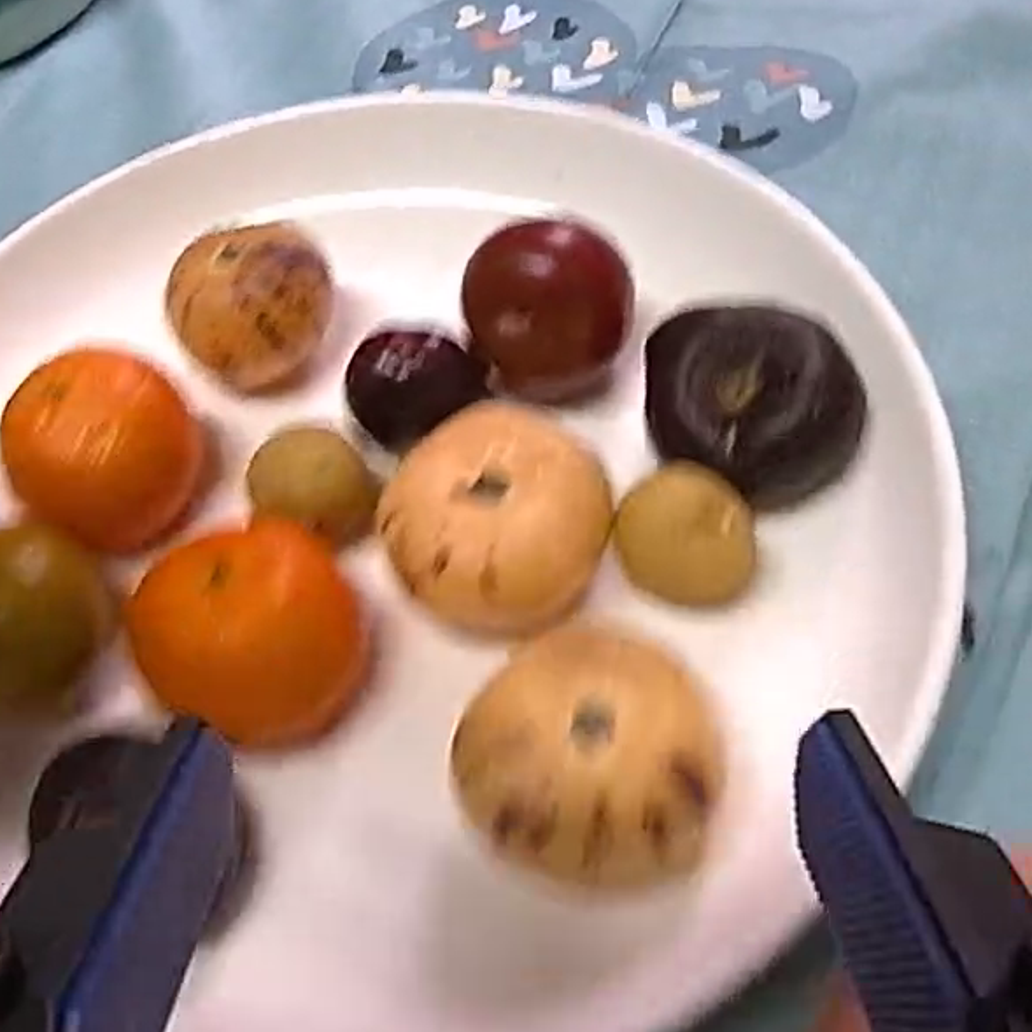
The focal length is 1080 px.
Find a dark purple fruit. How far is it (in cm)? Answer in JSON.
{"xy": [412, 379], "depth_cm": 22.9}
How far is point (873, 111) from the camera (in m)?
0.317
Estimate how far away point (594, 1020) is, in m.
0.146
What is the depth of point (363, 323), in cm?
27.1
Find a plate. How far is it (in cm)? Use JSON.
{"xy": [393, 980], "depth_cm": 17.2}
